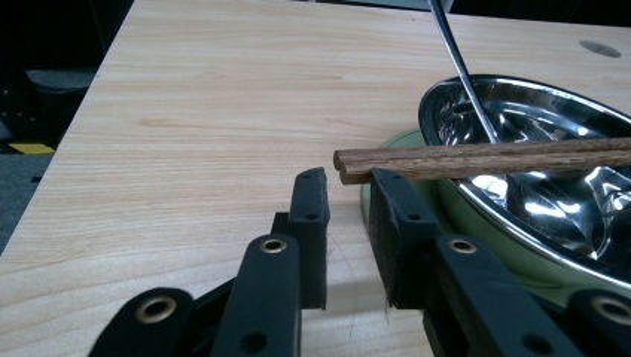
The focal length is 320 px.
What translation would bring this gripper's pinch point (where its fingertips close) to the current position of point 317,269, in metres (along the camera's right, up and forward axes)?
(-0.009, -0.015, -0.034)

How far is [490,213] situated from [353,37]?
0.897 feet

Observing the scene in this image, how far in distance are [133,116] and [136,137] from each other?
0.068 feet

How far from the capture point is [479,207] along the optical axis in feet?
0.323

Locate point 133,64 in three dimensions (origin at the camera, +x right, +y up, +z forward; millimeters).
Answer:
(-134, 84, 235)

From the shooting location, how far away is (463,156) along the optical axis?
0.113 meters

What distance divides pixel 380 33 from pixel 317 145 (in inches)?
8.12

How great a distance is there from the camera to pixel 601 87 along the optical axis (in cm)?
32.7

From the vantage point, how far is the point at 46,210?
144 mm

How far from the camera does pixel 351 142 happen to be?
209 mm

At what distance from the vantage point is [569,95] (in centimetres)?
18.3

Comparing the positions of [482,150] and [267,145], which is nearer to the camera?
[482,150]

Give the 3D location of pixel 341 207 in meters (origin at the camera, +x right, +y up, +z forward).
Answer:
(0.014, -0.015, 0.170)

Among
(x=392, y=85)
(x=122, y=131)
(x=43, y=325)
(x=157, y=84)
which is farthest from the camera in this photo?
(x=392, y=85)

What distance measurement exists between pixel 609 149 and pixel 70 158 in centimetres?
24.8

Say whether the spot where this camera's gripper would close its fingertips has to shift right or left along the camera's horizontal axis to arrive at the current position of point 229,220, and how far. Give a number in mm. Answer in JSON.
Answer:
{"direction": "left", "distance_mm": 51}

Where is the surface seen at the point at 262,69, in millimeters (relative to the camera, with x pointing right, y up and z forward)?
(-42, 88, 258)

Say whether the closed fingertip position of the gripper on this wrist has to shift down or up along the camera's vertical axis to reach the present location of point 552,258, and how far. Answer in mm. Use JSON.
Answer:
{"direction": "down", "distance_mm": 17}

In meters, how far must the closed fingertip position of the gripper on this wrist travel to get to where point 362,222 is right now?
0.055

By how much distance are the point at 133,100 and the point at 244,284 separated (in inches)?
7.67

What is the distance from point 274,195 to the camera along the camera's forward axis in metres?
0.169

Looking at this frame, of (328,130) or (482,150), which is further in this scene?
(328,130)

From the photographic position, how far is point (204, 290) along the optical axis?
13.0 cm

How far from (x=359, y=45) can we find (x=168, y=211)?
0.246 meters

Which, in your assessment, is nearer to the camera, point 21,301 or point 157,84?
point 21,301

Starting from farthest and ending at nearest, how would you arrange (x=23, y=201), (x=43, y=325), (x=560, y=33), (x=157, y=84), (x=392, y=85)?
(x=23, y=201) → (x=560, y=33) → (x=392, y=85) → (x=157, y=84) → (x=43, y=325)

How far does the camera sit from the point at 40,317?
0.378ft
